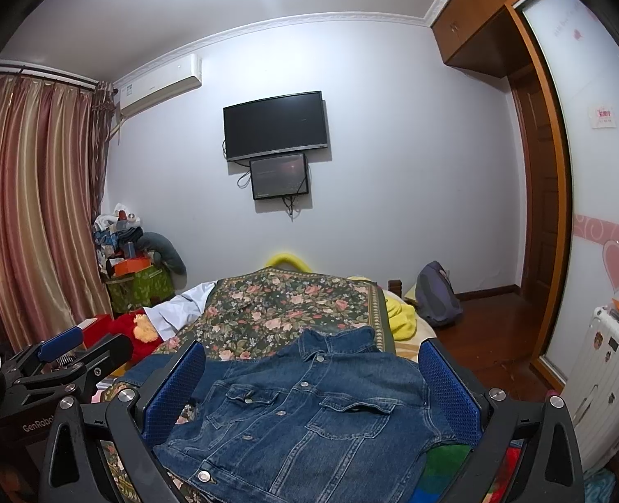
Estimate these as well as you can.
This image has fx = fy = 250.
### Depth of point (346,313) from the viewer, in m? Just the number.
0.80

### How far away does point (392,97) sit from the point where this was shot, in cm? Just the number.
157

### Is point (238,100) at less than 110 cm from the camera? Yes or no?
No.

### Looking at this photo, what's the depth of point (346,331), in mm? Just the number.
619

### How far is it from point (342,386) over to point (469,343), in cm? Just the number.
133

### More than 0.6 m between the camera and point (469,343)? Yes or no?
Yes.

